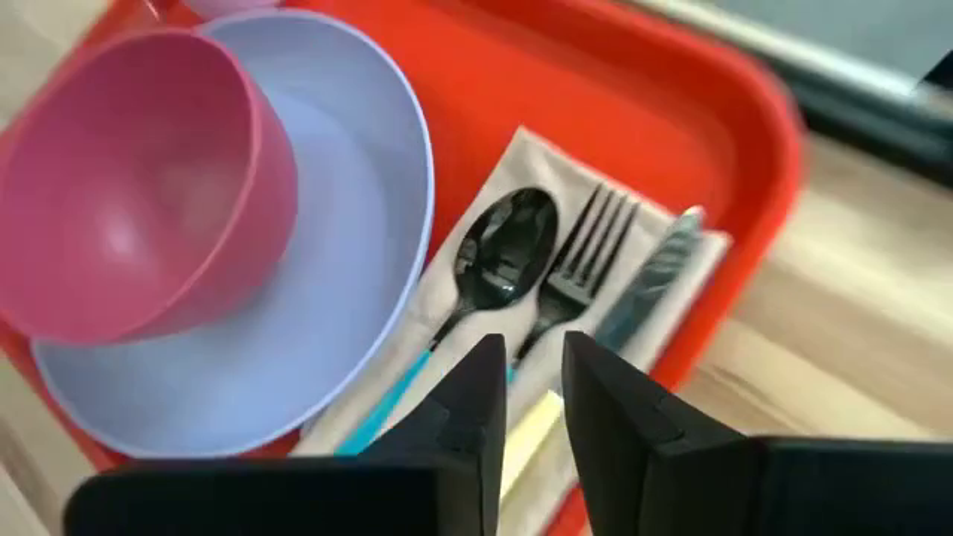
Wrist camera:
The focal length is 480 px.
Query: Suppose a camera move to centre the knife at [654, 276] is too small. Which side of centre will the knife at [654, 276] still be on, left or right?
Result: Right
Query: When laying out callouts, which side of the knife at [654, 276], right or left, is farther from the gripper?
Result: Right
